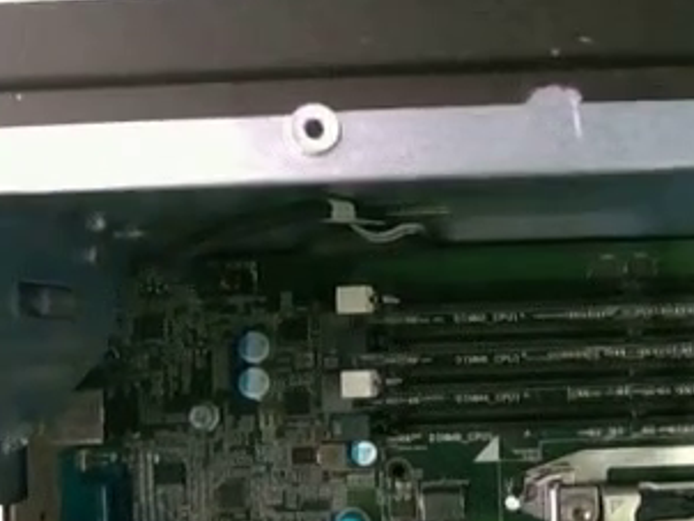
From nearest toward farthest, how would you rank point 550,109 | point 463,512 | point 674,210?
point 550,109 < point 674,210 < point 463,512

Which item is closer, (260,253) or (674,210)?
(674,210)

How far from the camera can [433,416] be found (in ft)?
0.75

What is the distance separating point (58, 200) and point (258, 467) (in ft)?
0.49

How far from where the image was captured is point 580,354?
0.745 feet

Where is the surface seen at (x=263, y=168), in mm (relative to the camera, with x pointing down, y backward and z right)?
(-9, -88, -8)

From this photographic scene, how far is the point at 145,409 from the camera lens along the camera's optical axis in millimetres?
237

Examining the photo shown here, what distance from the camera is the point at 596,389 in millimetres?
226

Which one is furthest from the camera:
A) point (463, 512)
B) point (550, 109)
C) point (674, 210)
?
point (463, 512)

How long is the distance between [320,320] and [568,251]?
0.216 feet

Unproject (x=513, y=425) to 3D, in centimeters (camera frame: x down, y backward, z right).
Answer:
(4.2, -22.8, 4.2)

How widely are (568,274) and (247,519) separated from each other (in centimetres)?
10.3

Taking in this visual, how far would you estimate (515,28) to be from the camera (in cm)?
8.6

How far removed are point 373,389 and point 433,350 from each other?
0.074 feet

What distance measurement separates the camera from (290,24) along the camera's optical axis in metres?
0.09

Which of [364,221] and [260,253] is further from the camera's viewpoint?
[260,253]

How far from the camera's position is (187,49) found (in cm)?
8.8

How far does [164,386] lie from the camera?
0.778 feet

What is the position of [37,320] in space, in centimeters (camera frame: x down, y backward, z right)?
(1.0, -15.6, -5.1)

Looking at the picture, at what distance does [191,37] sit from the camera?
0.09 metres

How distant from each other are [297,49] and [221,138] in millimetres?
11

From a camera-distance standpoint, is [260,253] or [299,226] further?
[260,253]

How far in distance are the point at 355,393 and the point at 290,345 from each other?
1.08 inches
